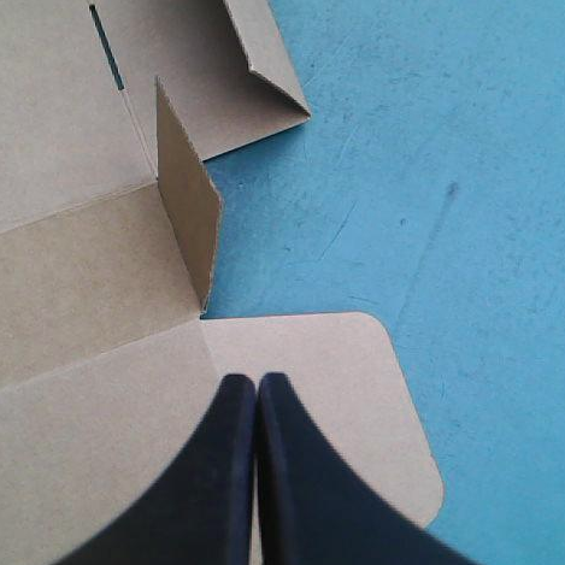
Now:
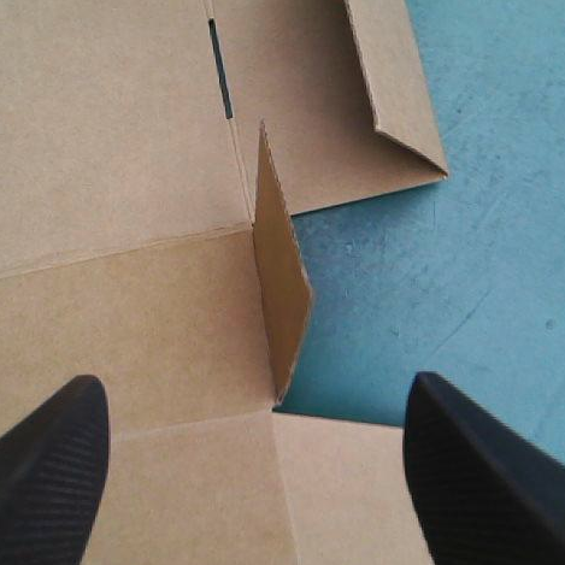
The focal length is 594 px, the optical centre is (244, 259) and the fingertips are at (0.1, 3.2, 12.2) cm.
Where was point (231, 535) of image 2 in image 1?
[182, 426]
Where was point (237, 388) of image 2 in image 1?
[167, 308]
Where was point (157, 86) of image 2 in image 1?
[50, 67]
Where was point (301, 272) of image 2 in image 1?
[210, 184]
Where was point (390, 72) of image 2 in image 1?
[255, 29]
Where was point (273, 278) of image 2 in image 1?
[183, 208]
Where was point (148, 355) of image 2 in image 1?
[83, 298]
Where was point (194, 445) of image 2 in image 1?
[138, 359]
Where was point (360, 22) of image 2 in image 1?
out of view
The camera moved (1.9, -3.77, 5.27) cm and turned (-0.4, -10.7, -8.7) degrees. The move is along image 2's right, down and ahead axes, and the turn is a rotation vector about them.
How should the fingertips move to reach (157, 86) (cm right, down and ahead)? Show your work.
In image 1: (50, 67)
Lens distortion: small
With the camera's turn undone = (50, 67) rotated by (0.4, 10.7, 8.7) degrees = (196, 52)
Shift in x = 196 − 157 = 39 px
Pixels from centre = 196 − 244 = -48 px
Depth = (focal length × move right − pixels from centre × move ahead) ÷ shift = (594 × 1.9 − (-48) × 5.27) ÷ 39 = (1128.6 − (-252.96)) ÷ 39 = 1381.56 ÷ 39 = 35.4 cm
Right of the camera = (x − centre x) × depth ÷ focal length = (157 − 244) × 35.4 ÷ 594 = -5.2 cm
Down from the camera = (y − centre y) × depth ÷ focal length = (86 − 259) × 35.4 ÷ 594 = -10.3 cm
From the fingertips = (right, down, depth) − fingertips = (-5.2, -10.3, 35.4) − (0.1, 3.2, 12.2) = (-5.3, -13.5, 23.2) cm
Between the fingers? no
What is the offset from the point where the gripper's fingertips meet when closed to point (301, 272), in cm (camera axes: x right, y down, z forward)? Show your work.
In image 1: (210, 184)
Lens distortion: small
With the camera's turn undone = (210, 184) rotated by (0.4, 10.7, 8.7) degrees = (333, 183)
Shift in y = 183 − 272 = -89 px
Pixels from centre = 183 − 259 = -76 px
Depth = (focal length × move down − pixels from centre × move ahead) ÷ shift = (594 × (-3.77) − (-76) × 5.27) ÷ (-89) = (-2239.38 − (-400.52)) ÷ (-89) = -1838.86 ÷ (-89) = 20.7 cm
Right of the camera = (x − centre x) × depth ÷ focal length = (301 − 244) × 20.7 ÷ 594 = 2.0 cm
Down from the camera = (y − centre y) × depth ÷ focal length = (272 − 259) × 20.7 ÷ 594 = 0.5 cm
From the fingertips = (right, down, depth) − fingertips = (2.0, 0.5, 20.7) − (0.1, 3.2, 12.2) = (1.9, -2.7, 8.5) cm
Between the fingers? no
